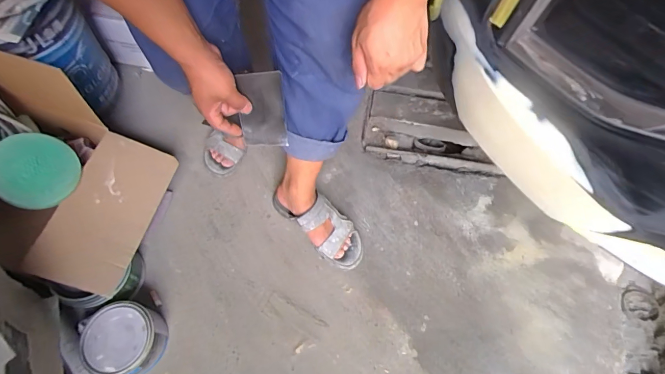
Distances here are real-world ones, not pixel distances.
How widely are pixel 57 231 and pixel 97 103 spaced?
1.395ft

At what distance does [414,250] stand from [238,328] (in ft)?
1.421

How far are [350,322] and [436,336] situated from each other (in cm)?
18.4

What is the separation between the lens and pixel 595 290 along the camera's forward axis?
0.847 metres

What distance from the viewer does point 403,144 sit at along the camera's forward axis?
3.381 ft

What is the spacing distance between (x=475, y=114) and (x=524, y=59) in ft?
0.346

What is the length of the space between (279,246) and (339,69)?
45.7 cm

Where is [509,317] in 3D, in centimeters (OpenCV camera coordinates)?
(38.0, 28.3, 79.8)

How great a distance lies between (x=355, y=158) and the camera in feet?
3.163

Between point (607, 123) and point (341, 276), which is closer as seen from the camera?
point (607, 123)

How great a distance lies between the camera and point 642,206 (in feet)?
1.457

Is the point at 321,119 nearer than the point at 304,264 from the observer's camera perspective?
Yes

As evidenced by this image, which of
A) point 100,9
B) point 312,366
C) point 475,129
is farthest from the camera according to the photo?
point 100,9

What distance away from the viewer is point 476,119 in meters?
0.585

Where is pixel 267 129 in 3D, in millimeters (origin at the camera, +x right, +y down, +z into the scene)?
(-109, -95, 593)

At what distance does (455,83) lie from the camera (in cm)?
60.7

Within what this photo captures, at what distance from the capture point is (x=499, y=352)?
765 mm

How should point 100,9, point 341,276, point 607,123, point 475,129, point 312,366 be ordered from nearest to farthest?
point 607,123, point 475,129, point 312,366, point 341,276, point 100,9

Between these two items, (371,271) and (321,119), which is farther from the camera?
(371,271)

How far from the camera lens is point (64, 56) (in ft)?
2.565

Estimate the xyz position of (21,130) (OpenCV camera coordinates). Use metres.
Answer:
(-0.622, -0.114, 0.678)

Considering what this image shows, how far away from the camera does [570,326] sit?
0.798m

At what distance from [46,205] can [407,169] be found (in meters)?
0.803
